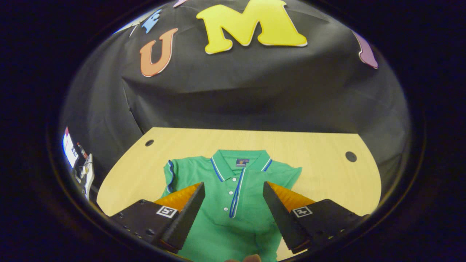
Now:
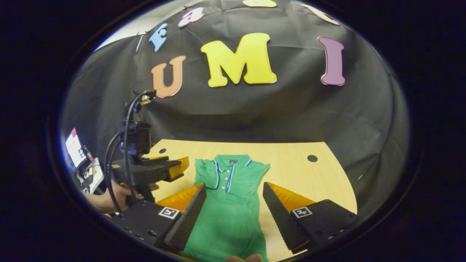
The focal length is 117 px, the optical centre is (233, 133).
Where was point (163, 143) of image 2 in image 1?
[152, 133]
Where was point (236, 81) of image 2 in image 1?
[246, 43]
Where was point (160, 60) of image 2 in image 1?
[150, 39]
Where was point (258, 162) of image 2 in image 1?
[283, 164]
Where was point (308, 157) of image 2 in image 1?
[344, 155]
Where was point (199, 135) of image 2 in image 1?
[197, 121]
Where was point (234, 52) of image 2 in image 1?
[241, 12]
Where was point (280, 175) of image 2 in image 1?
[315, 185]
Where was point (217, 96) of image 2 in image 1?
[218, 65]
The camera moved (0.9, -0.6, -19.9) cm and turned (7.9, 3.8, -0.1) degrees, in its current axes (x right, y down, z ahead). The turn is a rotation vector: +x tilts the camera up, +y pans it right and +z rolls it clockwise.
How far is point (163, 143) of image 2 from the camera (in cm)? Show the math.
In image 1: (152, 133)
Lens distortion: too large to triangulate
Depth ≈ 70.1 cm
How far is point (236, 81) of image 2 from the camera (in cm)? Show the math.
In image 1: (246, 43)
Lens distortion: too large to triangulate
Depth ≈ 49.8 cm
